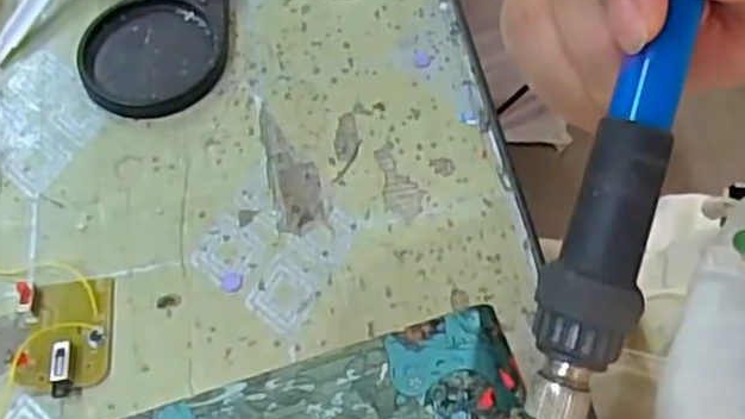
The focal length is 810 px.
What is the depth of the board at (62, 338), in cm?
30.9
